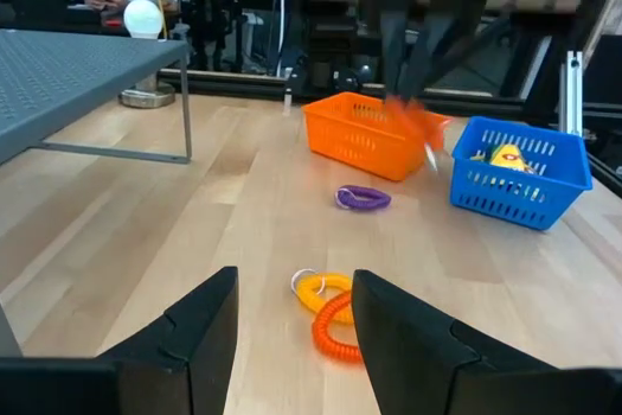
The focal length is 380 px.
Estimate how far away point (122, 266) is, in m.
0.31
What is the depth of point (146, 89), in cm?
68.4
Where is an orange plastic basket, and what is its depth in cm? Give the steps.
Position in the image: (357, 136)
Opposite edges: (303, 109), (424, 154)
Size in the image = sqrt((424 - 303)^2 + (154 - 109)^2) = 129 px
Real size: about 15.5 cm
Distance from the camera = focal length * real size / size in the image = 380 * 15.5 / 129 = 45.7 cm
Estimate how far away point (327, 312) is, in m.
0.25
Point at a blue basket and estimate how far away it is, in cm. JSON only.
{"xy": [523, 197], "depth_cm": 35.2}
